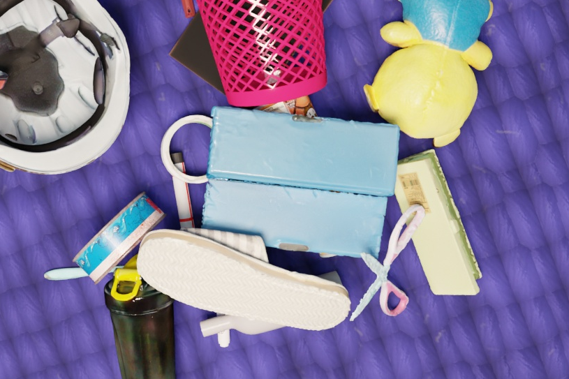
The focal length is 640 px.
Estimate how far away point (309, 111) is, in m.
0.811
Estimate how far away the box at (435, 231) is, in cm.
85.1
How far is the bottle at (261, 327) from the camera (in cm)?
86.3
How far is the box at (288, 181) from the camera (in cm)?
79.0
